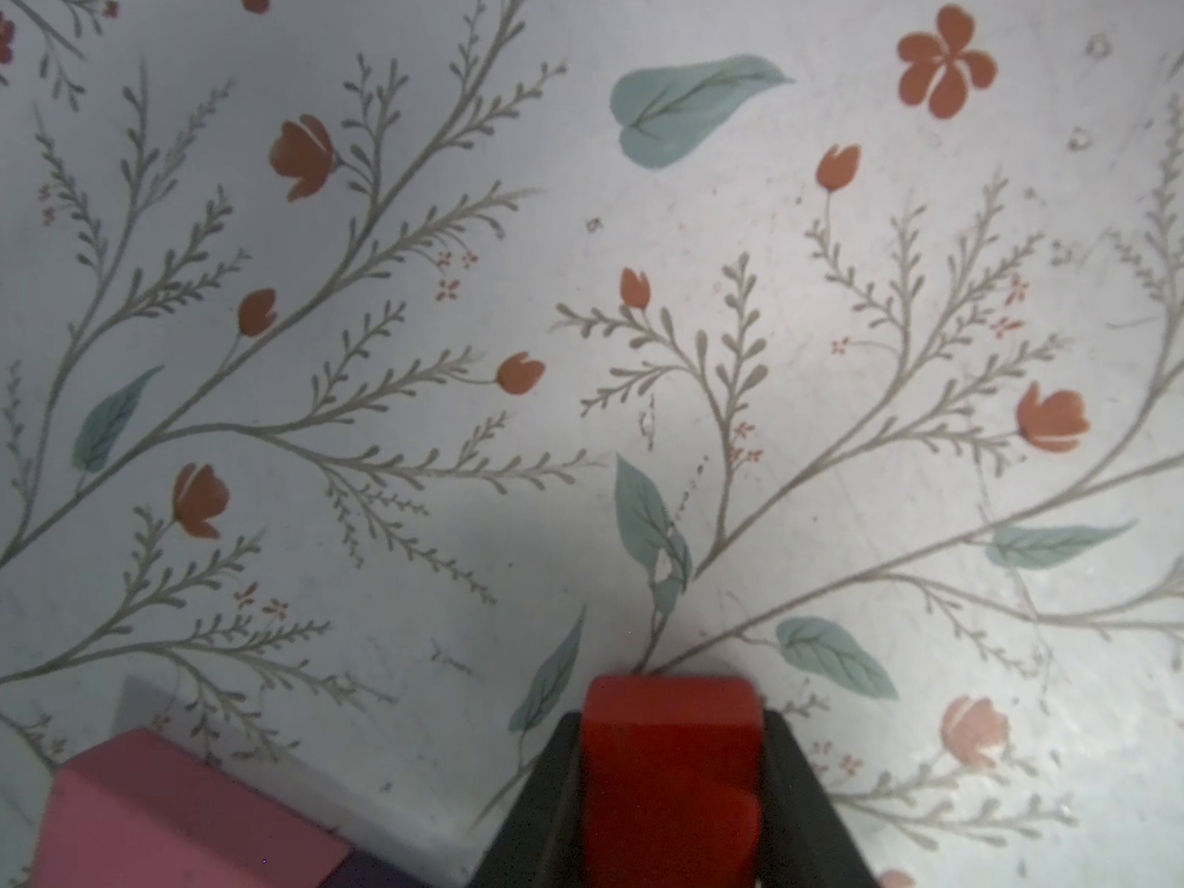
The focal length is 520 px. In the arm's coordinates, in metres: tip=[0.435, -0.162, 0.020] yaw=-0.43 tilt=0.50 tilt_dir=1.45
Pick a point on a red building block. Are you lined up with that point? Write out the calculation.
Red building block: at (670, 782)
Spot straight below the gripper: (665, 737)
Gap right in the image ~ 0.002 m
Gap up in the image ~ 0.000 m
Image right, in the arm's axes = (cos(yaw), sin(yaw)) = (cos(-0.43), sin(-0.43)) = (0.909, -0.417)
Image up, in the arm's axes = (-sin(yaw), cos(yaw)) = (0.417, 0.909)
Move = gap right * image right + gap up * image up = 0.002 * (0.909, -0.417) + 0.000 * (0.417, 0.909) = (0.002, -0.001) m
Goal = tip + move = (0.435, -0.162) + (0.002, -0.001) = (0.437, -0.163) m
Distance to move = sqrt(0.002**2 + (-0.001)**2) = 0.002 m
Lined up (within 0.02 m)? 0.002 < 0.02, so yes
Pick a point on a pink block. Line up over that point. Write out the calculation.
Pink block: at (168, 815)
Spot straight below the gripper: (665, 737)
Gap right in the image ~ -0.101 m
Gap up in the image ~ -0.019 m
Image right, in the arm's axes = (cos(yaw), sin(yaw)) = (cos(-0.43), sin(-0.43)) = (0.909, -0.417)
Image up, in the arm's axes = (-sin(yaw), cos(yaw)) = (0.417, 0.909)
Move = gap right * image right + gap up * image up = -0.101 * (0.909, -0.417) + (-0.019) * (0.417, 0.909) = (-0.100, 0.025) m
Goal = tip + move = (0.435, -0.162) + (-0.100, 0.025) = (0.335, -0.137) m
Distance to move = sqrt((-0.100)**2 + 0.025**2) = 0.103 m
Lined up already (within 0.02 m)? 0.103 >= 0.02, so no
